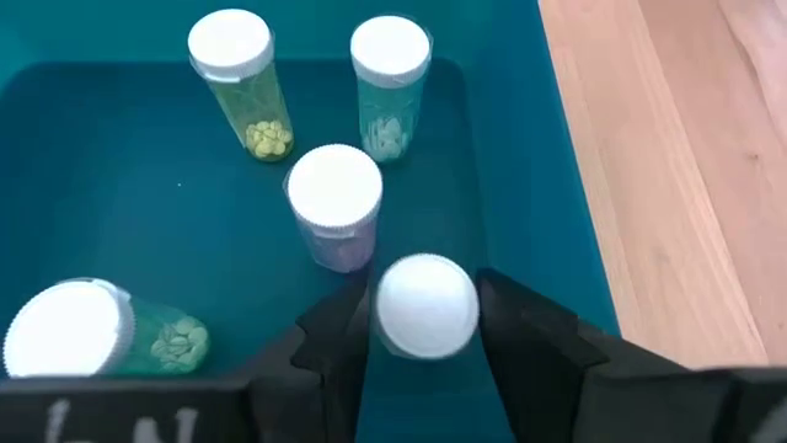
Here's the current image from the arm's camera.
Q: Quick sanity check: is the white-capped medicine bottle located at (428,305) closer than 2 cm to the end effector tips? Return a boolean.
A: true
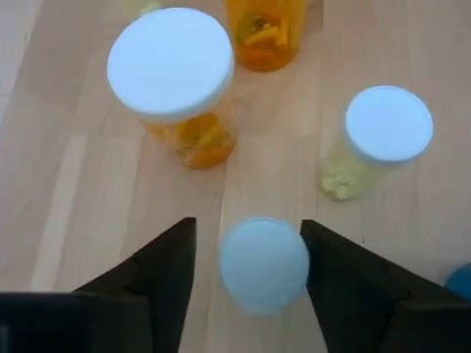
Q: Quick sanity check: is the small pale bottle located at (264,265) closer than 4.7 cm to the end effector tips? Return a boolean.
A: true
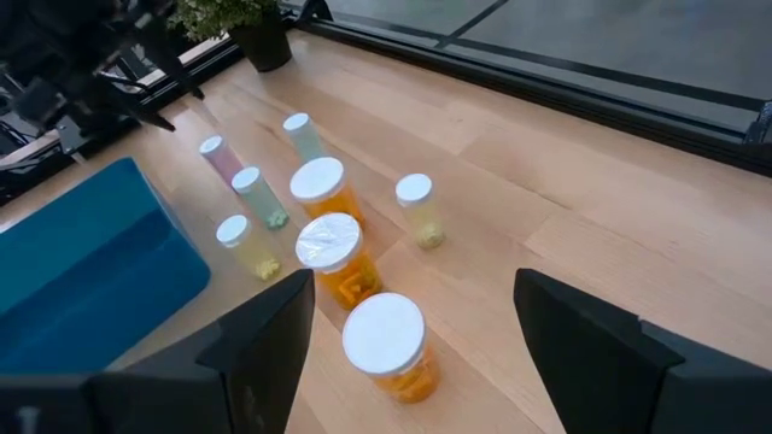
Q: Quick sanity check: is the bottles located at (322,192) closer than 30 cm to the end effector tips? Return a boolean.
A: true
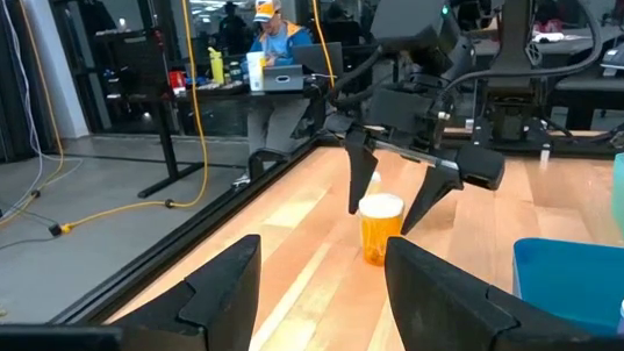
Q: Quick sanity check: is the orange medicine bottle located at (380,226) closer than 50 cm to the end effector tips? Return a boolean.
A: true
